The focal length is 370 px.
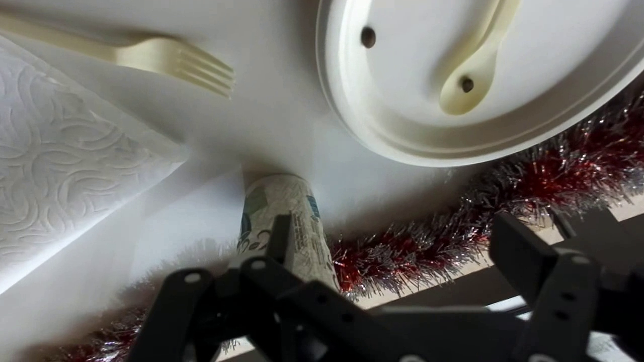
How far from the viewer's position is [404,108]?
266 mm

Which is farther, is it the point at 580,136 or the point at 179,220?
the point at 179,220

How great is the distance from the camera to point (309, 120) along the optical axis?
0.27 m

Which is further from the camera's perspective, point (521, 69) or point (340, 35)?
point (521, 69)

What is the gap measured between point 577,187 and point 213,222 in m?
0.33

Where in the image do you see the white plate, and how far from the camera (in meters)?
(402,86), 0.252 meters

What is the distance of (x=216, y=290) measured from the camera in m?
0.11

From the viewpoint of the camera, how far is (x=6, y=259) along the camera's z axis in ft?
0.95

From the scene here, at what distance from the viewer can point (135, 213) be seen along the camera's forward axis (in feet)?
1.07

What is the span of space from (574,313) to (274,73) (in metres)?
0.20

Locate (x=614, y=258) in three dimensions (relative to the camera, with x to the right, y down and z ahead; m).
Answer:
(0.327, 0.085, 0.417)

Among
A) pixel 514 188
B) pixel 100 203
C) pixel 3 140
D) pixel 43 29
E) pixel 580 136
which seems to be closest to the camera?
pixel 43 29

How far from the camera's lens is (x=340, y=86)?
0.22 m

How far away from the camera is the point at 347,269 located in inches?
15.58

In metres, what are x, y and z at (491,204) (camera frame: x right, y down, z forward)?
(0.158, 0.020, 0.348)

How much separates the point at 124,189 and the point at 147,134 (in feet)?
0.15

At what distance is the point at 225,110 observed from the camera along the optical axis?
25.4cm

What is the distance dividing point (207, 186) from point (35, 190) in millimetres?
115
